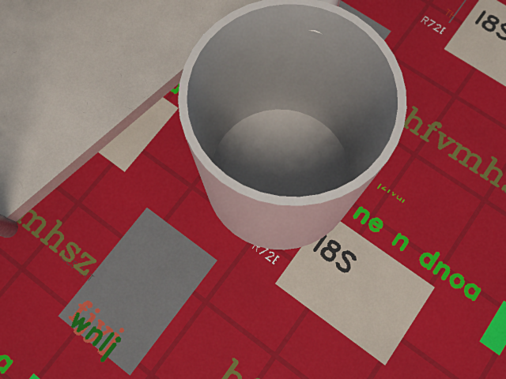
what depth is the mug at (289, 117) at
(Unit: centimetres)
26.9

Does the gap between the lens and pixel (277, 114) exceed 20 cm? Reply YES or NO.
YES

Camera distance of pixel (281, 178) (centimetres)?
26.0

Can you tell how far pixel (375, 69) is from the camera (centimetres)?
18.8

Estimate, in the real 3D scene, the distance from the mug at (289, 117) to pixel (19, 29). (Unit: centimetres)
15.8

